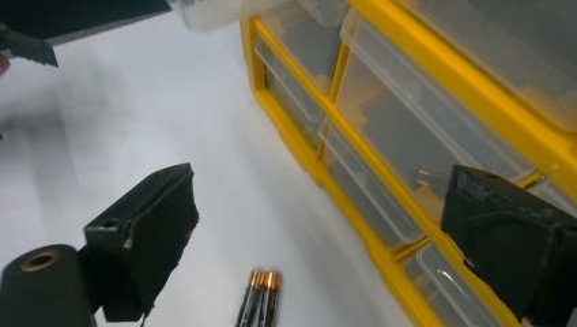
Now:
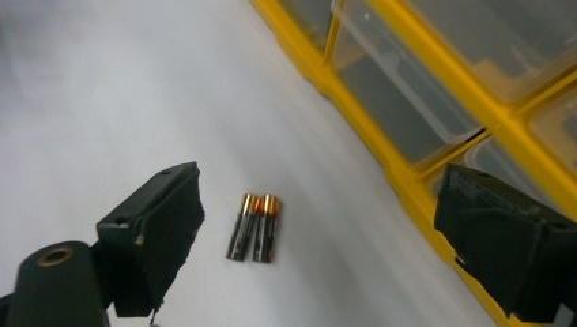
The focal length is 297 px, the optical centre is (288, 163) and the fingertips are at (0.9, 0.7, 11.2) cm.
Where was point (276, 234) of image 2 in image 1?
[277, 306]
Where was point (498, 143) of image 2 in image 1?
[435, 248]
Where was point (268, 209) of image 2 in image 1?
[271, 284]
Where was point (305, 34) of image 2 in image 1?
[301, 134]
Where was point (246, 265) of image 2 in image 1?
out of view
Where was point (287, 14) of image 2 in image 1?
[288, 116]
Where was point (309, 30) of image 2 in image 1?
[305, 131]
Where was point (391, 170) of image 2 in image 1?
[371, 252]
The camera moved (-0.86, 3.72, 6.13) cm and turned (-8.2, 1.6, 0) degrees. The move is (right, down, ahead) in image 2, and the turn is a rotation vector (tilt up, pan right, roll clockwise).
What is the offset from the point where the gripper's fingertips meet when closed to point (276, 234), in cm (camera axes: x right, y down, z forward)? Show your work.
Match in image 1: (277, 306)
Lens distortion: small
With the camera's turn undone = (277, 306) rotated by (8.2, -1.6, 0) degrees = (270, 257)
Parallax in y = 257 - 234 = 23 px
Pixels from centre = 257 - 163 = 94 px
Depth = (focal length · move down - pixels from centre · move ahead) / parallax = (297 · 3.72 - 94 · 6.13) / 23 = (1104.84 - 576.22) / 23 = 528.62 / 23 = 23.0 cm
Right of the camera = (x - centre x) · depth / focal length = (276 - 288) · 23.0 / 297 = -0.9 cm
Down from the camera = (y - centre y) · depth / focal length = (234 - 163) · 23.0 / 297 = 5.5 cm
From the fingertips = (right, down, depth) - fingertips = (-0.9, 5.5, 23.0) - (0.9, 0.7, 11.2) = (-1.8, 4.8, 11.8) cm
Between the fingers? no
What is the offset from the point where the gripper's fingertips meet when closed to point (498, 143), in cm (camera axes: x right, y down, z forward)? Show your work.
Match in image 1: (435, 248)
Lens distortion: small
With the camera's turn undone = (435, 248) rotated by (8.2, -1.6, 0) degrees = (421, 203)
Parallax in x = 421 - 498 = -77 px
Pixels from centre = 421 - 288 = 133 px
Depth = (focal length · move right - pixels from centre · move ahead) / parallax = (297 · (-0.86) - 133 · 6.13) / (-77) = (-255.42 - 815.29) / (-77) = -1070.71 / (-77) = 13.9 cm
Right of the camera ≈ 10.0 cm
Down from the camera ≈ -0.9 cm
From the fingertips = (right, down, depth) - fingertips = (10.0, -0.9, 13.9) - (0.9, 0.7, 11.2) = (9.1, -1.6, 2.7) cm
Between the fingers? no
